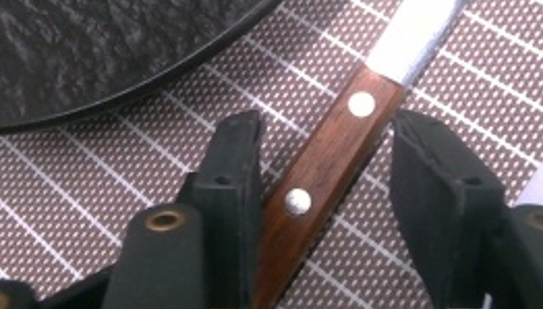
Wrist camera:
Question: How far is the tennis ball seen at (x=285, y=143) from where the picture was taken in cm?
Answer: no tennis ball in this image

